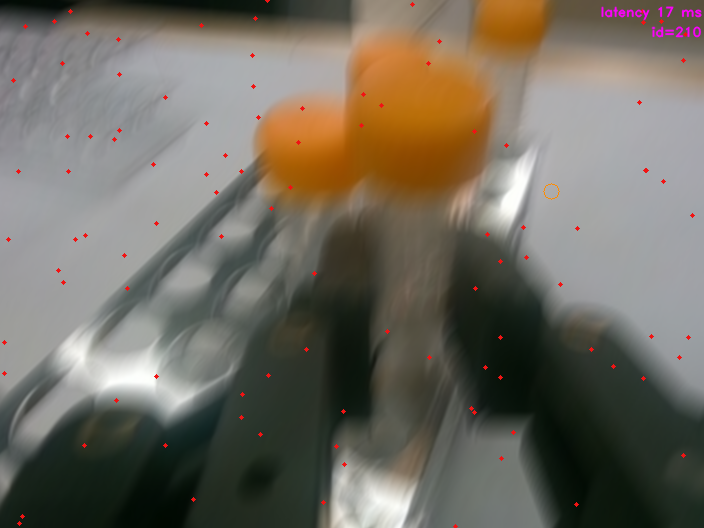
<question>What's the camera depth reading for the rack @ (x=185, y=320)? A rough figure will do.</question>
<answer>about 13 cm</answer>
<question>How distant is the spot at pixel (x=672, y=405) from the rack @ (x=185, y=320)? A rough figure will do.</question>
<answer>about 11 cm</answer>
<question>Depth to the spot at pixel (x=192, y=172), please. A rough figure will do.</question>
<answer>about 32 cm</answer>
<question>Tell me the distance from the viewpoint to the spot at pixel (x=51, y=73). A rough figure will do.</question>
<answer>about 28 cm</answer>
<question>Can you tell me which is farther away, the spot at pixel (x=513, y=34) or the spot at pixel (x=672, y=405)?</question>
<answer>the spot at pixel (x=513, y=34)</answer>
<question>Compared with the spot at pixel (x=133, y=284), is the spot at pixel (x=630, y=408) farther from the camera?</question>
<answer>no</answer>
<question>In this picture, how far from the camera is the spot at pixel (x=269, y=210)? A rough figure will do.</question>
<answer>about 17 cm</answer>
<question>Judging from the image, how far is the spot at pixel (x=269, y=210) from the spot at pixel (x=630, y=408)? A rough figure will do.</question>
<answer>about 13 cm</answer>
